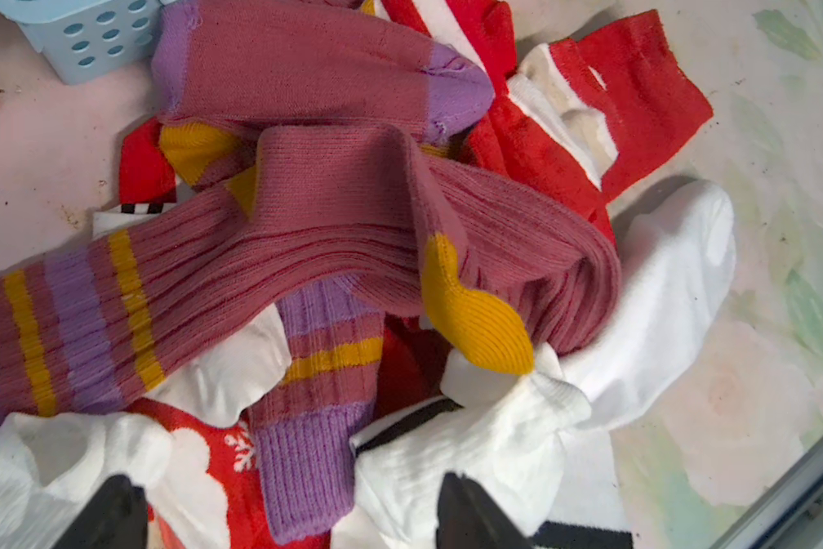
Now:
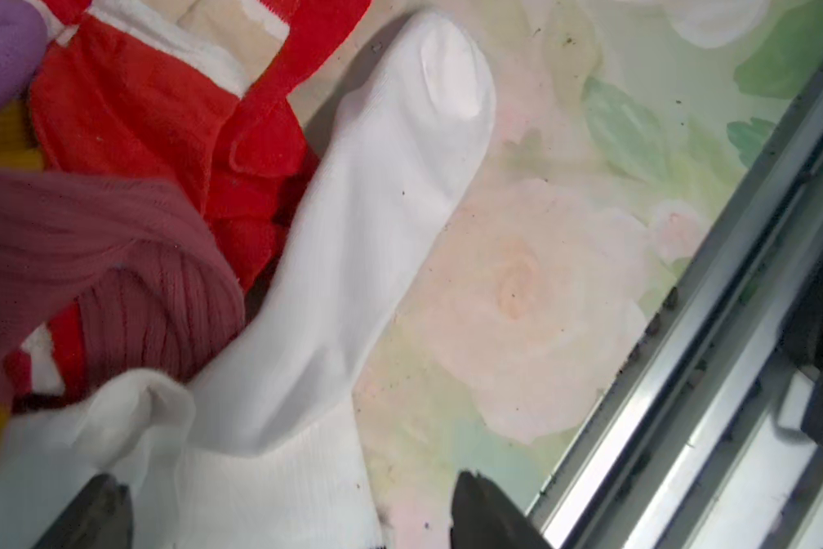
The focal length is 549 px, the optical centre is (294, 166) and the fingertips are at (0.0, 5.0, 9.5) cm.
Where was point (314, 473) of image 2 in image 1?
[585, 464]
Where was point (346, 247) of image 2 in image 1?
[655, 319]
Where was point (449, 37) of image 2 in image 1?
[724, 206]
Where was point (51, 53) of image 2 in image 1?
[485, 111]
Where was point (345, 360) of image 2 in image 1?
[639, 395]
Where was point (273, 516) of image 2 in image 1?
[565, 481]
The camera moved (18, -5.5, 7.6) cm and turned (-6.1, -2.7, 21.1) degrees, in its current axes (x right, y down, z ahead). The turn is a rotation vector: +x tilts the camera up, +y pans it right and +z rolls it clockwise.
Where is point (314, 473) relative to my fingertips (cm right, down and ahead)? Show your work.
In image 1: (585, 464)
Lens distortion: small
Without the rotation = (585, 464) rotated by (6.1, 2.7, -21.1) degrees = (684, 276)
Shift in x = 684 - 314 = 370 px
Pixels from centre = 684 - 294 = 390 px
Depth = (focal length * move right - pixels from centre * move ahead) / shift = (549 * 18 - 390 * 7.6) / 370 = (9882 - 2964) / 370 = 6918 / 370 = 18.7 cm
Right of the camera ≈ 0.7 cm
Down from the camera ≈ 9.7 cm
From the fingertips = (right, down, depth) - fingertips = (0.7, 9.7, 18.7) - (0.0, 5.0, 9.5) = (0.7, 4.7, 9.2) cm
Is that point where the fingertips would close? no
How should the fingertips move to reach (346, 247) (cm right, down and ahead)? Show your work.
In image 1: (655, 319)
Lens distortion: small
Without the rotation = (655, 319) rotated by (6.1, 2.7, -21.1) degrees = (710, 116)
Shift in x = 710 - 346 = 364 px
Pixels from centre = 710 - 294 = 416 px
Depth = (focal length * move right - pixels from centre * move ahead) / shift = (549 * 18 - 416 * 7.6) / 364 = (9882 - 3161.6) / 364 = 6720.4 / 364 = 18.5 cm
Right of the camera = (x - centre x) * depth / focal length = (346 - 294) * 18.5 / 549 = 1.8 cm
Down from the camera = (y - centre y) * depth / focal length = (247 - 166) * 18.5 / 549 = 2.7 cm
From the fingertips = (right, down, depth) - fingertips = (1.8, 2.7, 18.5) - (0.0, 5.0, 9.5) = (1.8, -2.3, 9.0) cm
Is that point where the fingertips would close? no
